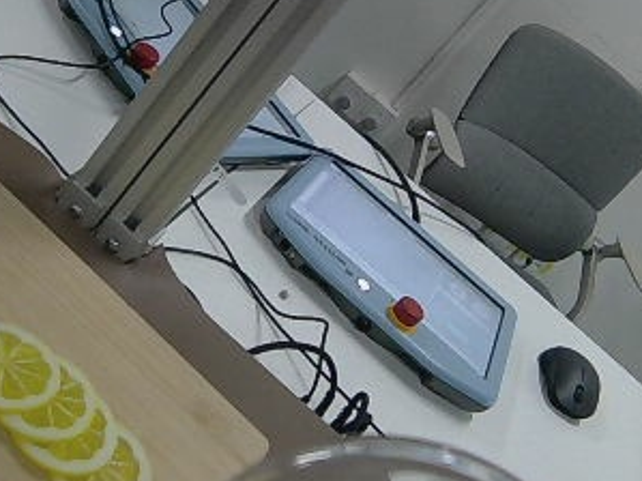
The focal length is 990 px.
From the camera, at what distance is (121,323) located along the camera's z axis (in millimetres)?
576

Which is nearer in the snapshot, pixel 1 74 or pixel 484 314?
pixel 1 74

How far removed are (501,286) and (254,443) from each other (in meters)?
0.734

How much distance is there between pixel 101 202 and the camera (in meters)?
0.618

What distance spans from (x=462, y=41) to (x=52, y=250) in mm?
2022

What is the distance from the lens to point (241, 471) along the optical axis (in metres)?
0.560

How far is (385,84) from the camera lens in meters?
2.575

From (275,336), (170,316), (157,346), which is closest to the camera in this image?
(157,346)

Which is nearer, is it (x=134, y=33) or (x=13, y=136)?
(x=13, y=136)

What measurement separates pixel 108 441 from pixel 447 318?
1.960 ft

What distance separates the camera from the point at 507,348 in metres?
1.079

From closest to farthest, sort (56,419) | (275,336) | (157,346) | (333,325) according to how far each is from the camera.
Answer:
(56,419) → (157,346) → (275,336) → (333,325)

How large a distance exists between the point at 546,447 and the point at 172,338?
0.573 metres

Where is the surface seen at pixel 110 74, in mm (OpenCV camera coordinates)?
(-215, -170, 996)

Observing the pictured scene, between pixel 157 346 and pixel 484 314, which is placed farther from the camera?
pixel 484 314

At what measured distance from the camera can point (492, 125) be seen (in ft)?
6.877

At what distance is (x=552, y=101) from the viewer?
207.4cm

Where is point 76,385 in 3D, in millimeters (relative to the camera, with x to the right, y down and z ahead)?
(-124, 73, 506)

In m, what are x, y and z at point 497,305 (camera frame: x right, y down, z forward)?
(0.199, 0.073, 1.145)

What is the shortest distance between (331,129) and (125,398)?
0.777 meters

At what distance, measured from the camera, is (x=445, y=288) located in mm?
1095

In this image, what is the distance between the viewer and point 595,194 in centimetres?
218.6

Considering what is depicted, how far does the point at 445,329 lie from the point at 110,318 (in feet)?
1.710
